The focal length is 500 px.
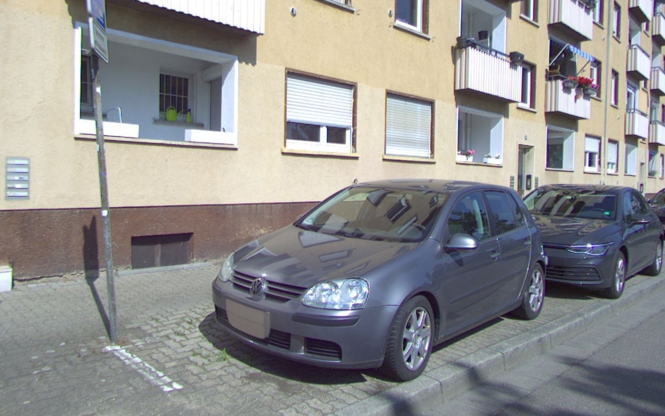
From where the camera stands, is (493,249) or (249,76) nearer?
(493,249)

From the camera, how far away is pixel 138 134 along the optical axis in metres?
6.56

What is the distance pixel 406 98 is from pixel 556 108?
7669 millimetres

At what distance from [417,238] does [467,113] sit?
12.4 metres

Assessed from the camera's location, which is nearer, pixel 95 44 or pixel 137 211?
pixel 95 44

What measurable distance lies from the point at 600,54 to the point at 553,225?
53.5 feet

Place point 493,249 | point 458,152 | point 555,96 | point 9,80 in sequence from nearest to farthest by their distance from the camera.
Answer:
point 493,249 → point 9,80 → point 458,152 → point 555,96

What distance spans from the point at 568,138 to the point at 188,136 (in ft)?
52.6

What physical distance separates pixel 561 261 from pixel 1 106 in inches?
279

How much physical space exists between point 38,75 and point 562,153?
20.2m

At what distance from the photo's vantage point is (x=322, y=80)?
9.34 meters

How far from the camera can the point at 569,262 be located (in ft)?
22.3

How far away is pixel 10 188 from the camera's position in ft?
18.5

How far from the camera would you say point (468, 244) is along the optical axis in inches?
164

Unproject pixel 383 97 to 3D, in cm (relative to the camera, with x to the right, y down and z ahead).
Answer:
(105, -224, 1060)

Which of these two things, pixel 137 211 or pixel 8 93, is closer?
pixel 8 93

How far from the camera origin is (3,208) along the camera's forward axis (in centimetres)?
538

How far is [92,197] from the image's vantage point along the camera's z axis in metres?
6.17

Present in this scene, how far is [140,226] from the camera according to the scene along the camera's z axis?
21.9ft

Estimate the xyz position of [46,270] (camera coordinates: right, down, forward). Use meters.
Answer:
(-3.48, 0.74, 5.75)

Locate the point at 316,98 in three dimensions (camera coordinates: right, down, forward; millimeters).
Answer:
(-311, -1959, 9287)

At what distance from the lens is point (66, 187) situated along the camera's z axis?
592cm

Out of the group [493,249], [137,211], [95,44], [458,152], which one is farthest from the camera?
[458,152]
